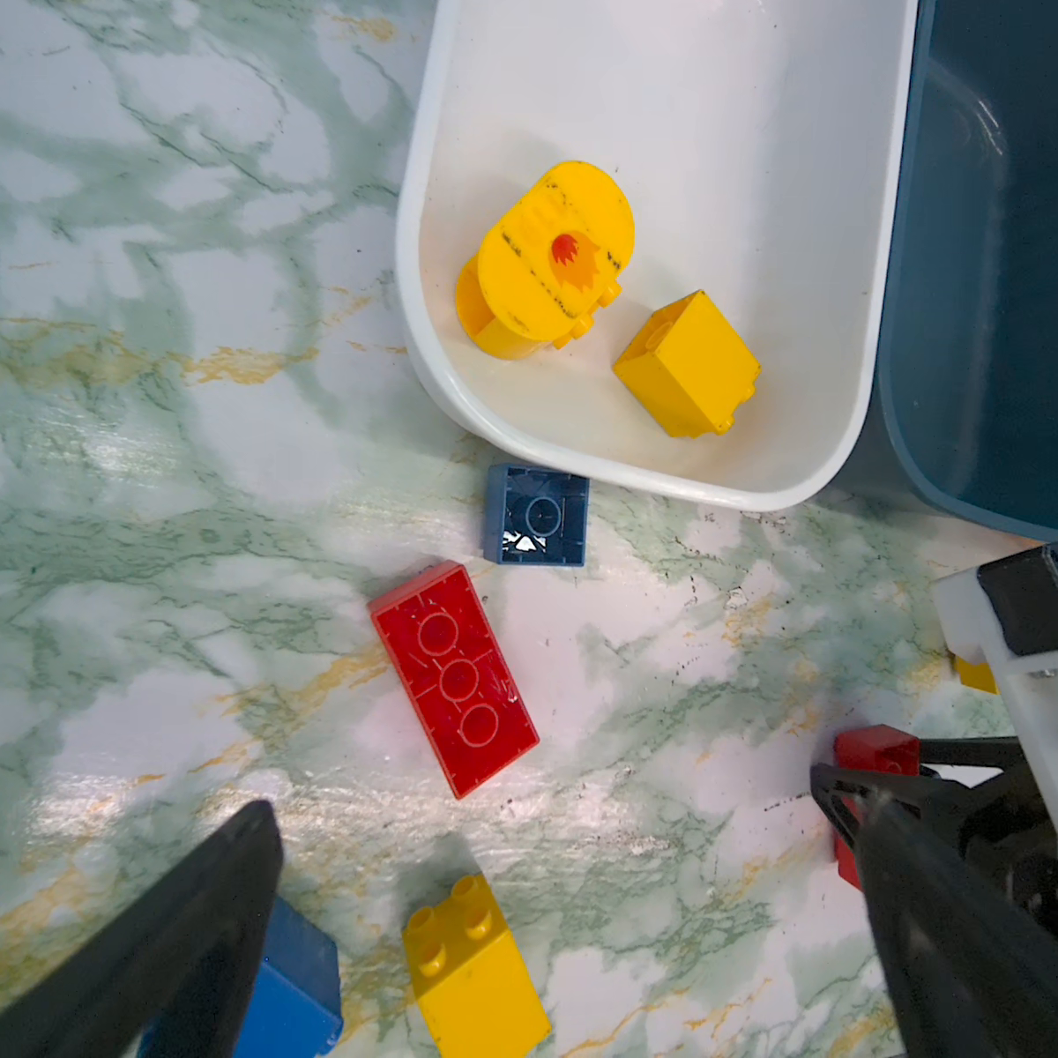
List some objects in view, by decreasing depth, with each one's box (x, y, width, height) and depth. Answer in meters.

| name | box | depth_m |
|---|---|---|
| white plastic bin | [397, 0, 518, 510] | 0.265 |
| yellow toy brick | [614, 291, 147, 146] | 0.216 |
| blue toy brick | [482, 464, 108, 102] | 0.215 |
| yellow toy brick | [456, 161, 179, 199] | 0.191 |
| yellow toy brick | [403, 875, 148, 183] | 0.184 |
| blue toy brick | [234, 897, 109, 161] | 0.163 |

